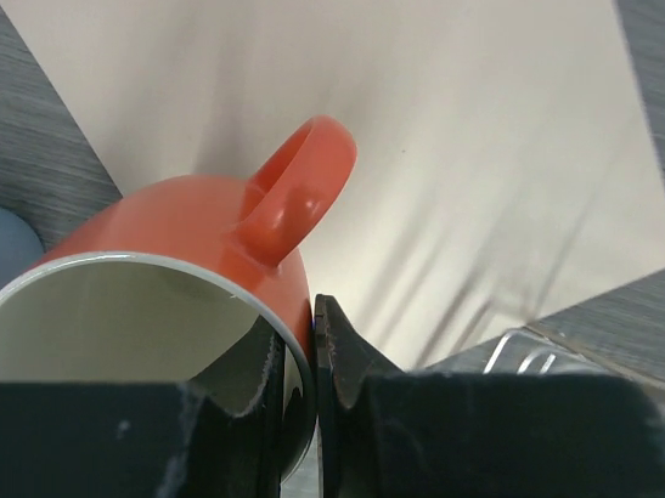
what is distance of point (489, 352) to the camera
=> around 27.2 centimeters
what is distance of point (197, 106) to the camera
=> around 21.3 centimeters
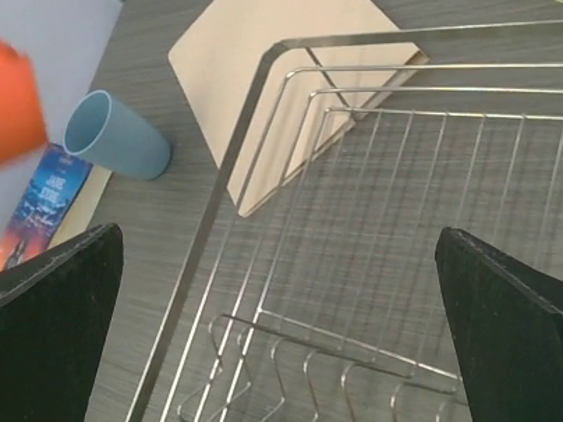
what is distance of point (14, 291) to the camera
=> around 9.5 centimeters
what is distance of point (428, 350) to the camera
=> around 40.2 centimeters
